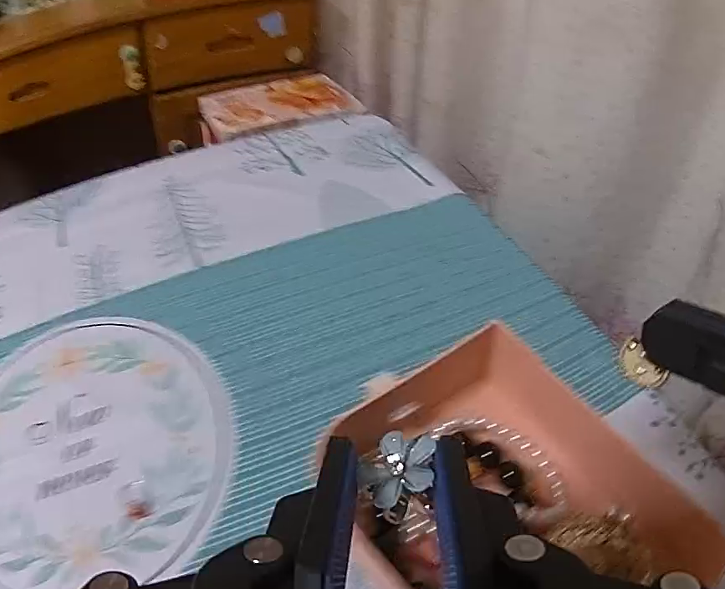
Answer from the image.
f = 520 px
- Locate the pink tray and estimate the distance from the camera (inches).
- 586,421, 9.4 in
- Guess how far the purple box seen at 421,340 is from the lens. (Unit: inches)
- No purple box visible
- What is the depth value of point 309,230? (Unit: inches)
- About 16.2 in
- Give the 3D distance separating the small gold round pendant seen at 642,365 and point 353,266. (Unit: inches)
- About 10.0 in
